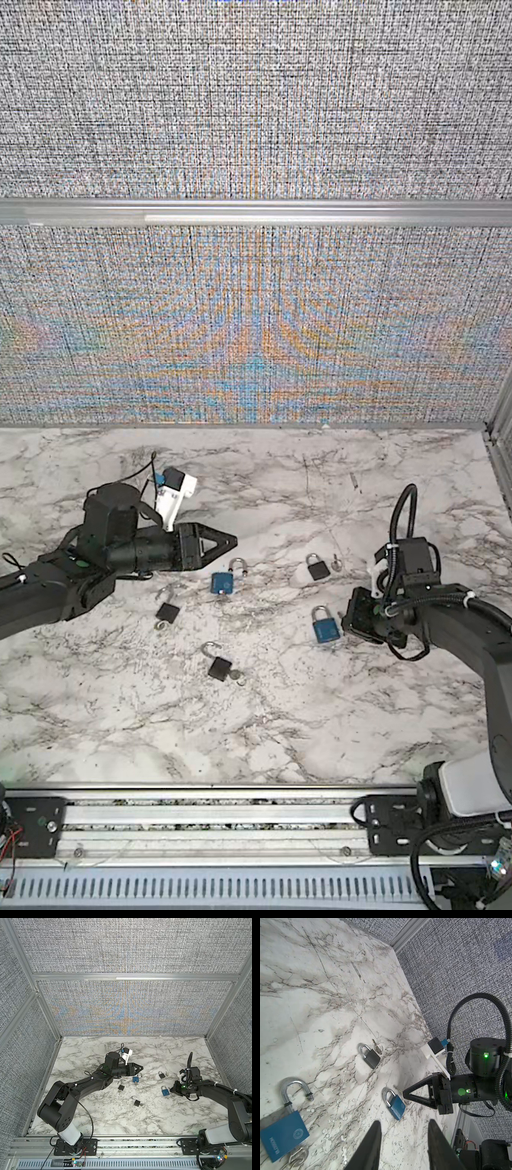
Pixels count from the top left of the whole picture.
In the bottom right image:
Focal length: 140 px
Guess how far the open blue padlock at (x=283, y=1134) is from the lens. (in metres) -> about 0.158 metres
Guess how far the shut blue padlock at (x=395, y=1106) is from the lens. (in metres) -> about 0.302 metres
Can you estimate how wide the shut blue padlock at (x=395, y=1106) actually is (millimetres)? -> about 33 millimetres
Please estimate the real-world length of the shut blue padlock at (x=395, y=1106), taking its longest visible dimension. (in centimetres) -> about 6.5 centimetres
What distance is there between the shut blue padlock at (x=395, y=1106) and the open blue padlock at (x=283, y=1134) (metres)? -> about 0.188 metres
